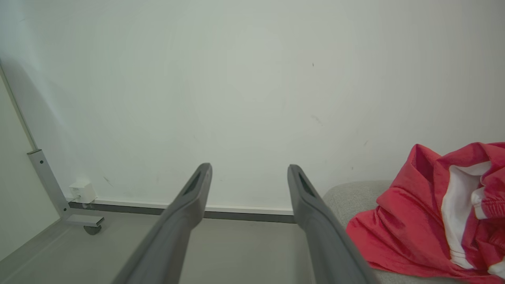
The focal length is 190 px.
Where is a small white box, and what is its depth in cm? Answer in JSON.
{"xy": [81, 188], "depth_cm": 84.9}
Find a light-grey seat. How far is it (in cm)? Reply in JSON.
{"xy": [349, 198], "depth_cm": 39.2}
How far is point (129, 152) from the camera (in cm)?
78.1
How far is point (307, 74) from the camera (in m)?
0.57
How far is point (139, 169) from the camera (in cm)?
80.7
